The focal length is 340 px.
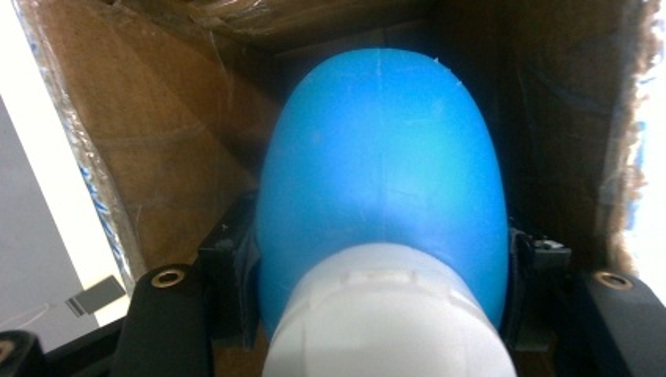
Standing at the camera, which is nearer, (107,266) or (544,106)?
(544,106)

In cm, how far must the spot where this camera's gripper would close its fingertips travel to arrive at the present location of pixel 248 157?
5.5

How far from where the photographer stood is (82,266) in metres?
0.29

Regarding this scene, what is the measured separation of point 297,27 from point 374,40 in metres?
0.06

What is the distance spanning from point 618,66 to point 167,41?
0.349 ft

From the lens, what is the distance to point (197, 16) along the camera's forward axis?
11.3 centimetres

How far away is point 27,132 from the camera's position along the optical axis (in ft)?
0.88

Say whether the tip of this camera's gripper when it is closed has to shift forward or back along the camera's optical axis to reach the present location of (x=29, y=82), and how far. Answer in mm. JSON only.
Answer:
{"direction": "forward", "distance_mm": 143}

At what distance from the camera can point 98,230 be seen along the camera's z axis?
0.924 ft

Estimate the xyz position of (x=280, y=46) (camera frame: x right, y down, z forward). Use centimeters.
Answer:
(-2.9, -7.9, 18.9)

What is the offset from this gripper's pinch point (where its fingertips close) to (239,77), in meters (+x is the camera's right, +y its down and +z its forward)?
(-0.049, -0.055, 0.031)

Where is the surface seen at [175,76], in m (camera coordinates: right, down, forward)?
(-0.046, -0.033, 0.099)

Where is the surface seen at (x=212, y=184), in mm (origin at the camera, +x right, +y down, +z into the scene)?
(-34, -1, 96)

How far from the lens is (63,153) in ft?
0.88

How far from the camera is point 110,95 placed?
0.246 ft

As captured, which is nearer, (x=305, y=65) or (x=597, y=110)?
(x=597, y=110)

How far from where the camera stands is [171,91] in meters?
0.10

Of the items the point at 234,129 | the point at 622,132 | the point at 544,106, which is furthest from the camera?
the point at 234,129

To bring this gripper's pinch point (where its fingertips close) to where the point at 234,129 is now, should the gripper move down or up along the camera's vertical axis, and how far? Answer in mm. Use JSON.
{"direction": "up", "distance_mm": 30}

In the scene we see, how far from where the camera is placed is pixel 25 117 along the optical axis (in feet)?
0.87

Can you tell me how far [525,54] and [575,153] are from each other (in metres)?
0.03

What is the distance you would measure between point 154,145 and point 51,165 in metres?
0.26

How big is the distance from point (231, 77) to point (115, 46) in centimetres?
6.0

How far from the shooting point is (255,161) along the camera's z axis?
0.460 feet

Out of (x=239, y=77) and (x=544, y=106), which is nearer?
(x=544, y=106)

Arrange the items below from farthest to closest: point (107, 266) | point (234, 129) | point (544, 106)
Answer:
point (107, 266) > point (234, 129) > point (544, 106)

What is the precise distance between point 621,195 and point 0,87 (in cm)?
37.4
